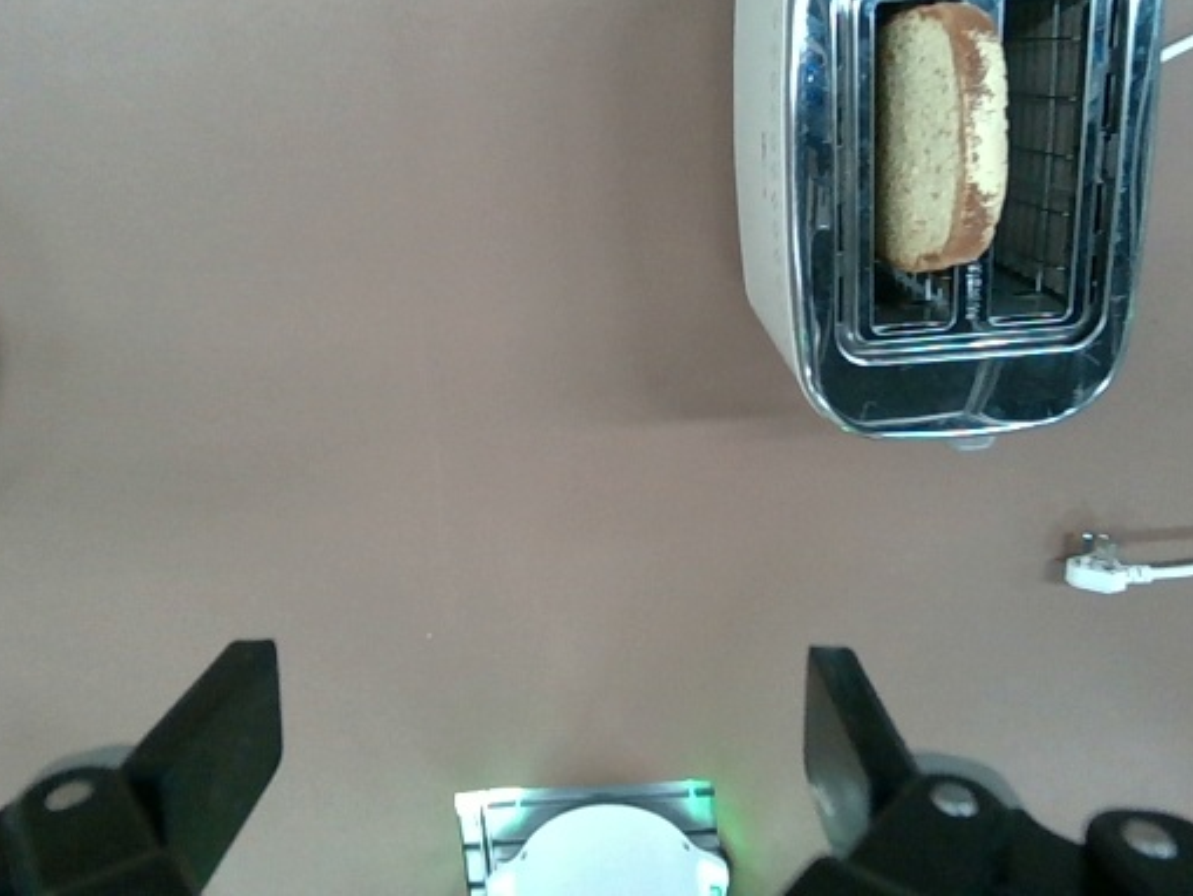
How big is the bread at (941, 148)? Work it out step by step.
Physical span ≈ 10.3 cm
Endpoints: (941, 3), (941, 268)
Span in the image = 268 - 3 = 265 px
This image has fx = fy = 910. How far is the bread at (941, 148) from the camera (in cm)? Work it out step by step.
Distance from the camera = focal length × physical span / span in the image = 910 × 10.3 / 265 = 35.4 cm
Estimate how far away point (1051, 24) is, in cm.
39.0
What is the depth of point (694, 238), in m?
0.567
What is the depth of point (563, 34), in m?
0.531
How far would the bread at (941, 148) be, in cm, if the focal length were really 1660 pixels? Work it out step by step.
Distance from the camera = focal length × physical span / span in the image = 1660 × 10.3 / 265 = 64.5 cm
